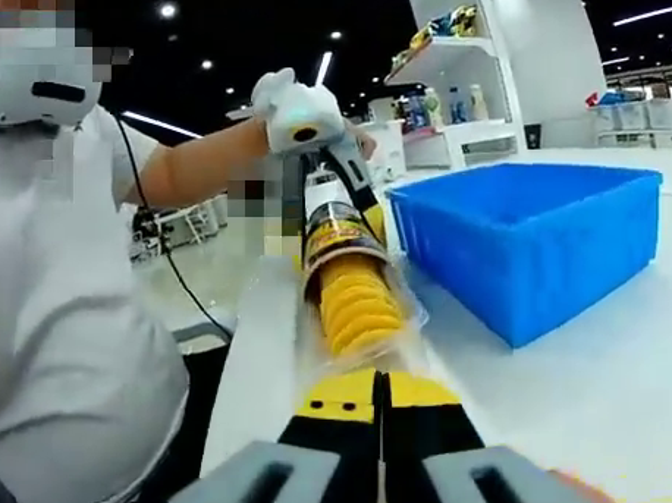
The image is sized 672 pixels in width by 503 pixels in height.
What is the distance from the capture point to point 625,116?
4.712 ft

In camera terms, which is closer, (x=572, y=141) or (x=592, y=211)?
(x=592, y=211)

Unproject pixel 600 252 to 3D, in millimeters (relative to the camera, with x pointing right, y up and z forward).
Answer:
(154, -5, 133)

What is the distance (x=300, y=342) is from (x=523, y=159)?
1.030 metres

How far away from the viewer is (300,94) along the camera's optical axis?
0.265m

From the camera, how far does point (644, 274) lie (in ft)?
0.466

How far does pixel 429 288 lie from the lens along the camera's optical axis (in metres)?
0.254

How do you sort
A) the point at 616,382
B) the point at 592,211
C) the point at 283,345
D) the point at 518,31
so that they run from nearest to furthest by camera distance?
the point at 616,382, the point at 592,211, the point at 283,345, the point at 518,31

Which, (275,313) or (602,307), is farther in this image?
(275,313)

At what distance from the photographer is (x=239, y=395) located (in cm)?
17.6

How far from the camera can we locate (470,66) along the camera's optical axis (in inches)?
44.36

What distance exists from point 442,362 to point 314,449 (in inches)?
4.74

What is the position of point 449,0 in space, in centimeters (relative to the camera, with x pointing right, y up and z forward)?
(51.8, 124.7, 108.1)

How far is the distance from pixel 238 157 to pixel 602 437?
17.81 inches

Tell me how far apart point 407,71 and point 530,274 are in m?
1.512

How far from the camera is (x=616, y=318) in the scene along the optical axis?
12.5 centimetres

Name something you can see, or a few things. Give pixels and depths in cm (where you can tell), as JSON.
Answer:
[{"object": "white shirt", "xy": [30, 310]}, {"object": "can", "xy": [332, 228], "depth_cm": 24.8}, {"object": "blue box", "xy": [531, 241], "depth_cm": 12.2}]

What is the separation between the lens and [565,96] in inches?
78.19
